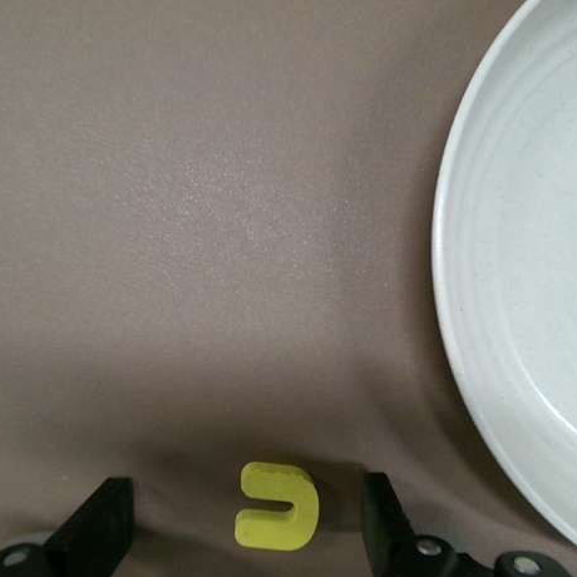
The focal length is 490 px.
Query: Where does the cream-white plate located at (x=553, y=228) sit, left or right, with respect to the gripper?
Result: Right.
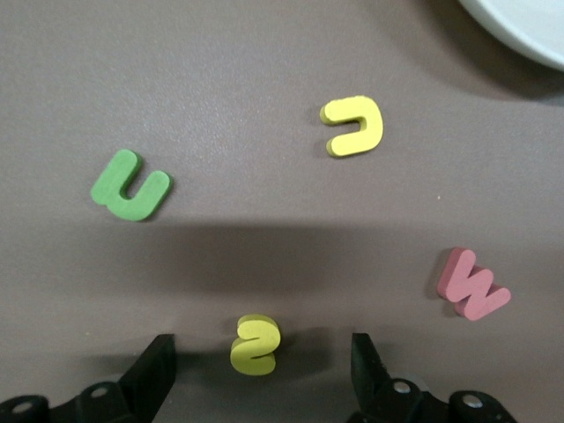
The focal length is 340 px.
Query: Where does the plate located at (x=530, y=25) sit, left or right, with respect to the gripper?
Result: Right.
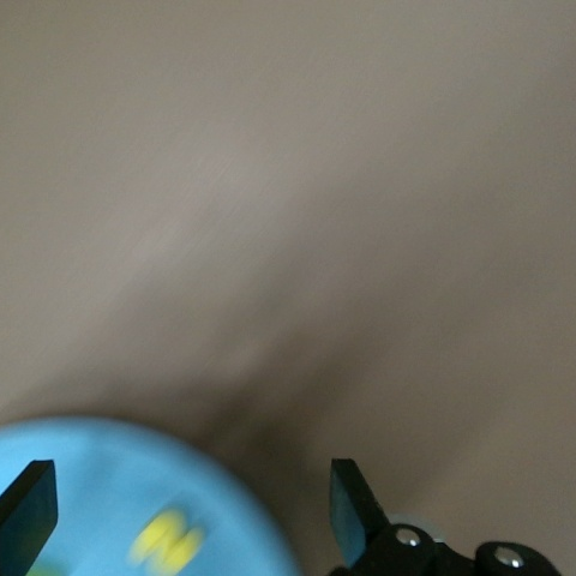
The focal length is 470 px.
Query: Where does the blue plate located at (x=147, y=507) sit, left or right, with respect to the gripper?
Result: Left.
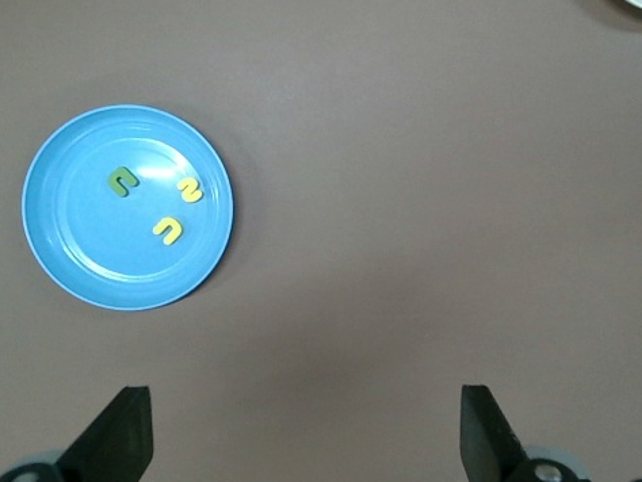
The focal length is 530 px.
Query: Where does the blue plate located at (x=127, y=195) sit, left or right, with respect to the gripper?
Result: Left.
